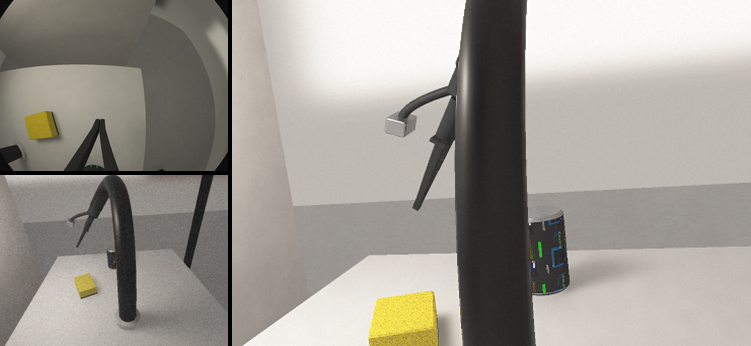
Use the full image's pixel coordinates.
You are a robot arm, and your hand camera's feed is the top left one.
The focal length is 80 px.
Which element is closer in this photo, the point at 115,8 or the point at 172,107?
the point at 115,8

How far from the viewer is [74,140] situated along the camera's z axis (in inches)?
7.00

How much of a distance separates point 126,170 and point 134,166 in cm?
2.9

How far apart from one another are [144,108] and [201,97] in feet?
9.085

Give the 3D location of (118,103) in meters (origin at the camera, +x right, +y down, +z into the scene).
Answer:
(0.012, 0.053, 0.232)

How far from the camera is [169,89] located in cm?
128.0

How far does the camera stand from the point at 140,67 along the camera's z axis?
134.3 centimetres

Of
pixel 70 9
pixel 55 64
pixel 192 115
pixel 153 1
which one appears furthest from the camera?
pixel 192 115

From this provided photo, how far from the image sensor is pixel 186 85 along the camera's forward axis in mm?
1403

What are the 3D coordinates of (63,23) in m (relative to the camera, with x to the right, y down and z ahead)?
(-0.203, -0.249, 0.216)

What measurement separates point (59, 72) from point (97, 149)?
27.6cm

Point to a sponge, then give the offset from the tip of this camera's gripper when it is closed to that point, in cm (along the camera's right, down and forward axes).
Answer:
[41, 126], offset (-18.0, 6.1, 3.8)

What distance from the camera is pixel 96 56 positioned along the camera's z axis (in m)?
0.448

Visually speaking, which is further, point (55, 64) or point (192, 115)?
point (192, 115)

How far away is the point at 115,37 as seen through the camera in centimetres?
32.2

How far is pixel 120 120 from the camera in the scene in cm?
21.7

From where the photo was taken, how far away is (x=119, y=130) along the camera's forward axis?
206 mm

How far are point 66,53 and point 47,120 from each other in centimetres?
38.4
